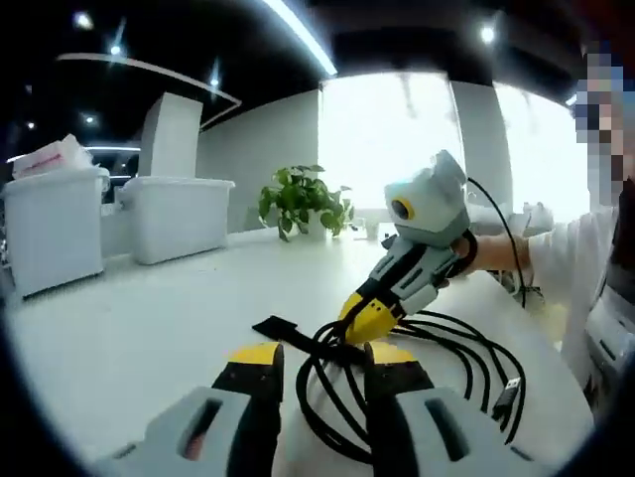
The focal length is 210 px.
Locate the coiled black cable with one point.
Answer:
(468,359)

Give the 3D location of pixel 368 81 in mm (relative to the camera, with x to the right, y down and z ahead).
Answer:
(590, -2149, 2164)

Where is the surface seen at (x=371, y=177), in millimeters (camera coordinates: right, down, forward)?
(558, -770, 2369)

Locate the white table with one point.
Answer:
(149,318)

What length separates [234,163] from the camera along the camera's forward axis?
3139mm

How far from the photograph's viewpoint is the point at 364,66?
2094mm

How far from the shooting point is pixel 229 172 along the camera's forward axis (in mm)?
3201

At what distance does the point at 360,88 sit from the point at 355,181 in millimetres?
1336

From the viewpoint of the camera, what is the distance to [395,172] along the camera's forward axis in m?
2.244

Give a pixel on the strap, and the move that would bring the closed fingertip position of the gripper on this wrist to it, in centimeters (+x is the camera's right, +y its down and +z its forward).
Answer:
(281,328), offset (-4.6, 4.6, 9.2)

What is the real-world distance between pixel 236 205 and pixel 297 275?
10.451 feet

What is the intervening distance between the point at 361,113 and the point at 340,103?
13.67 inches

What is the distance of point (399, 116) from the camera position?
210.8 cm

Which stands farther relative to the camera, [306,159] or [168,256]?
[306,159]

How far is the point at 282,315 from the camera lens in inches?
9.92

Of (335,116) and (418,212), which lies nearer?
(418,212)

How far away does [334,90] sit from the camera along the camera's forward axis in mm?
2370

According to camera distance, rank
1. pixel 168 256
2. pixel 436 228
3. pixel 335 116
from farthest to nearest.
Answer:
1. pixel 335 116
2. pixel 168 256
3. pixel 436 228

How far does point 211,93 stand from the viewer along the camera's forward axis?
2358mm

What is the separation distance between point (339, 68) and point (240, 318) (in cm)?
317.9
